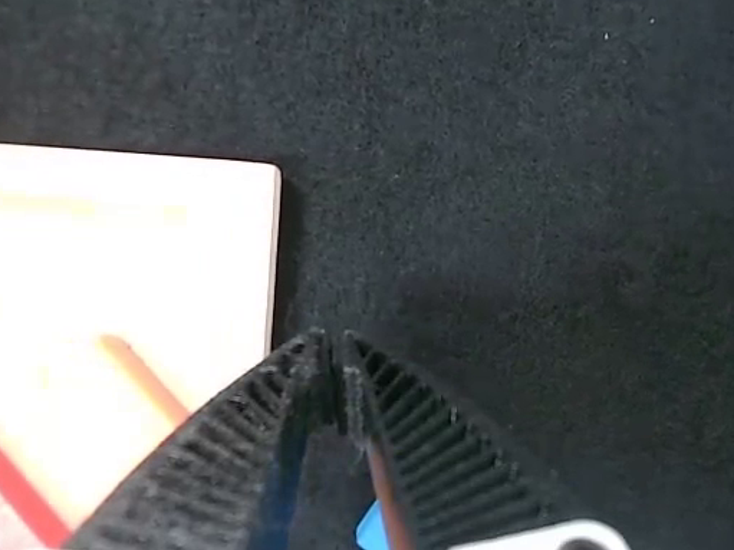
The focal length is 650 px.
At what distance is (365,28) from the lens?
149mm

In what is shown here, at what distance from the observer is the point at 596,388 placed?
0.148m

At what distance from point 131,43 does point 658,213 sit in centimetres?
12.7

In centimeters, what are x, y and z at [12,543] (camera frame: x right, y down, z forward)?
(-7.6, 5.7, 14.3)

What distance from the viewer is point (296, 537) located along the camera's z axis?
0.486 feet

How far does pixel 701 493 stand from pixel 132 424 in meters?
0.130

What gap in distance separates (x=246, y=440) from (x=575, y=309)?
84 millimetres

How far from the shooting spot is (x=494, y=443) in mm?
97

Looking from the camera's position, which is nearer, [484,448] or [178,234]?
[484,448]

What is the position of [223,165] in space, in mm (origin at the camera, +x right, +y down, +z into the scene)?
(-32, -24, 146)

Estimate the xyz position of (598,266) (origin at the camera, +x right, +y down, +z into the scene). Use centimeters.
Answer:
(5.3, -0.2, 14.9)

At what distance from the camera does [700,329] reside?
5.84 inches

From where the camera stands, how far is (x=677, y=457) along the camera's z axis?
0.485 feet

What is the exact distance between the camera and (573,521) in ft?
0.274

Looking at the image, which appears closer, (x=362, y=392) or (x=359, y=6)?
(x=362, y=392)

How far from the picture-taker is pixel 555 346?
14.8cm

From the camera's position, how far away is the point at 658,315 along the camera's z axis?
148 millimetres

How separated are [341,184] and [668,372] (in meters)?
0.086

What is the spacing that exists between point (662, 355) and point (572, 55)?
0.072 m

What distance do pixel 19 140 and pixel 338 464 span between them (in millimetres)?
103

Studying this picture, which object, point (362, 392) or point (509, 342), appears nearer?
point (362, 392)
